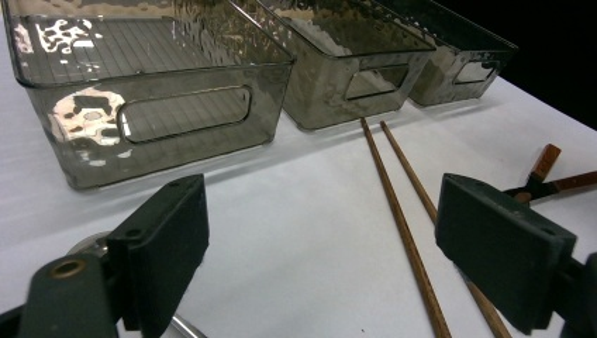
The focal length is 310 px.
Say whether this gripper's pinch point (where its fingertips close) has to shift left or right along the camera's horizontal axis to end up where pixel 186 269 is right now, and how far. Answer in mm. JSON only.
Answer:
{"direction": "left", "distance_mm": 39}

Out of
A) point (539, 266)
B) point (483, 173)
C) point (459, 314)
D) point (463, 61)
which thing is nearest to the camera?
point (539, 266)

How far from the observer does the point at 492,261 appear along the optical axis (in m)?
0.075

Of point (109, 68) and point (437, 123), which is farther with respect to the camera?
point (437, 123)

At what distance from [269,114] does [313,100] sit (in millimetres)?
46

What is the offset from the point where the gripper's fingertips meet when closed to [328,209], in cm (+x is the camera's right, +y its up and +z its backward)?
(1.3, -2.2, -11.4)

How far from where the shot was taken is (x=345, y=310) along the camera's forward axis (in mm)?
175

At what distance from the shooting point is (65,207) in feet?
0.584

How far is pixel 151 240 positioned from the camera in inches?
2.46

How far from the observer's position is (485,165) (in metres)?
0.321

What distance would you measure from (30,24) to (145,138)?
238mm

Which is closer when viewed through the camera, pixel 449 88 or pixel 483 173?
pixel 483 173

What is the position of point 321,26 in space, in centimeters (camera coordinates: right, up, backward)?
(3.4, 21.0, -44.6)

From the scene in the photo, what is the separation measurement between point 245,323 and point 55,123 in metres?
0.140

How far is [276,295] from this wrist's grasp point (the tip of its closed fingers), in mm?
89

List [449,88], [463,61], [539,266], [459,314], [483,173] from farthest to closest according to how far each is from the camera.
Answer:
[449,88] > [463,61] > [483,173] > [459,314] > [539,266]

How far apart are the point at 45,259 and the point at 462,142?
1.229 feet

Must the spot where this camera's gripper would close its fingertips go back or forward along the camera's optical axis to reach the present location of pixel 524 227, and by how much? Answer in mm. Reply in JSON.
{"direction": "back", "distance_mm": 47}

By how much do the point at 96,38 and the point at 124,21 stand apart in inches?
2.17

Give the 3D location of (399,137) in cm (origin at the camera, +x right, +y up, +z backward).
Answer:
(10.6, 3.4, -32.2)

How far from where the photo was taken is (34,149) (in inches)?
7.97

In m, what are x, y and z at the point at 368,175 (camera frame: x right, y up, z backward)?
(0.061, -0.005, -0.266)

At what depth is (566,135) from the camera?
0.422 m

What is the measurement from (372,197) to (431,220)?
0.051 m

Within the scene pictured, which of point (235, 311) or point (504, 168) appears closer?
point (235, 311)

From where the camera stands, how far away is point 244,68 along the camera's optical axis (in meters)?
0.193

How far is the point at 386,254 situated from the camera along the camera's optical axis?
21.0 centimetres
